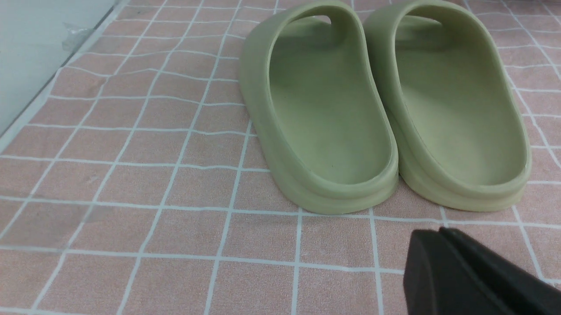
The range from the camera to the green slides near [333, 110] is thirty-two centimetres.
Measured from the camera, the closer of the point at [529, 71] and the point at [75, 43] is the point at [529, 71].
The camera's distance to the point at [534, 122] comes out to thirty-three centimetres.
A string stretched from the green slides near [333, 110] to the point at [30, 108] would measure twenty-seven centimetres.
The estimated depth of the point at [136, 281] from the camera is twenty-four centimetres.
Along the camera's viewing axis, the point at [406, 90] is thirty-three centimetres out.
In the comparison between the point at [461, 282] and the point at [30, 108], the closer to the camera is the point at [461, 282].
